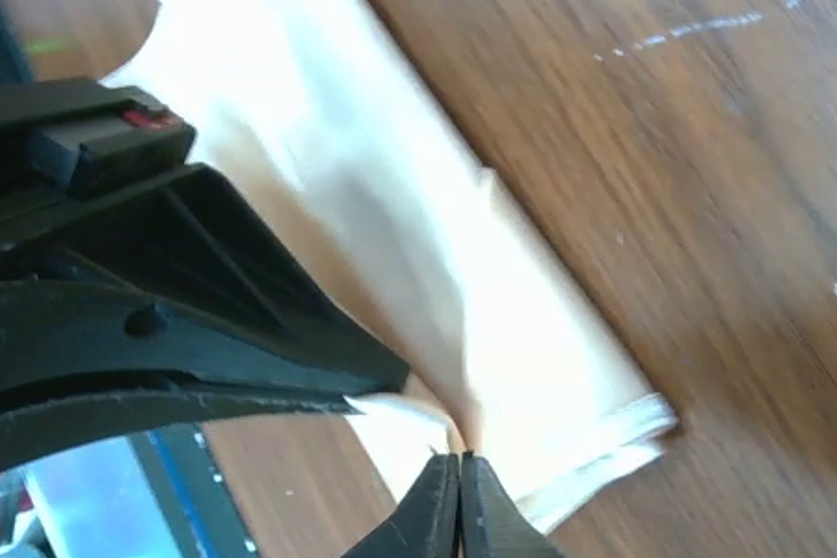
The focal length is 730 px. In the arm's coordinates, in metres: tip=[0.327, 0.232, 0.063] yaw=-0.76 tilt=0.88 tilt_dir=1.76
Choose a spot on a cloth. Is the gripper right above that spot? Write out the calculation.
Cloth: at (268, 49)
Where the gripper would land: (600, 397)
Offset right in the image ≈ -0.140 m
Offset up in the image ≈ 0.082 m
Image right, in the arm's axes = (cos(yaw), sin(yaw)) = (cos(-0.76), sin(-0.76)) = (0.725, -0.689)
Image up, in the arm's axes = (-sin(yaw), cos(yaw)) = (0.689, 0.725)
Move = offset right * image right + offset up * image up = -0.140 * (0.725, -0.689) + 0.082 * (0.689, 0.725) = (-0.045, 0.156) m
New position = tip + move = (0.327, 0.232) + (-0.045, 0.156) = (0.282, 0.388) m
Distance to move = sqrt((-0.045)^2 + 0.156^2) = 0.162 m
Lined up (within 0.02 m)? 0.162 >= 0.02, so no
